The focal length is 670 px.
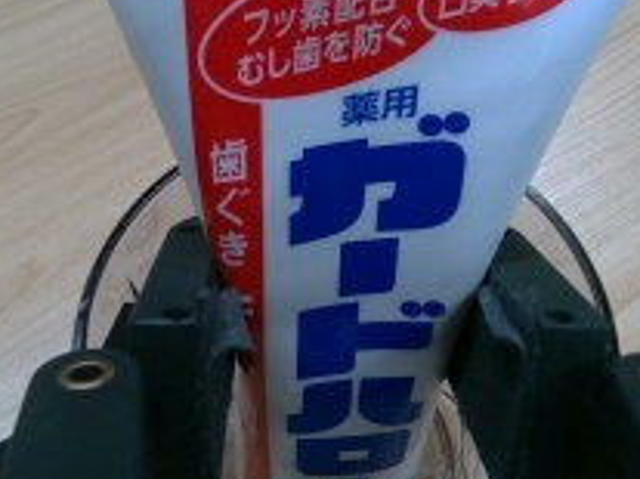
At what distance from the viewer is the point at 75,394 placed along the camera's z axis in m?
0.07

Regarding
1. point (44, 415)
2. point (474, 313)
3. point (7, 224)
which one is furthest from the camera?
point (7, 224)

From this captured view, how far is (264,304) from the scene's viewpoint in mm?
81

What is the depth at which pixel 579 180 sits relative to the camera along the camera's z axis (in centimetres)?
22.9

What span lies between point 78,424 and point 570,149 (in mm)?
210

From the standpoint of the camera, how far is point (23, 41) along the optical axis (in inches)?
10.25

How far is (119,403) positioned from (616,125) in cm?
22.1

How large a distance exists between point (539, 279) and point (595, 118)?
17.6cm

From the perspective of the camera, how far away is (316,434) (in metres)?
0.10

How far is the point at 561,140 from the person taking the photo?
237 mm

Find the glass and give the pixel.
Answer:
(119, 242)

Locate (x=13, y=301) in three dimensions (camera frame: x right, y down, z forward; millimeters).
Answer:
(-97, 20, 207)

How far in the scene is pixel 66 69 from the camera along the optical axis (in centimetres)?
25.3

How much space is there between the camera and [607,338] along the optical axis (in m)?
0.08

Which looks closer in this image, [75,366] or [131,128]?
[75,366]

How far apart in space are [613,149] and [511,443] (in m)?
0.18

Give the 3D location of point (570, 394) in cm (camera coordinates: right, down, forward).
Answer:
(2.8, 1.7, 7.7)

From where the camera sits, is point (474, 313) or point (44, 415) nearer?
point (44, 415)
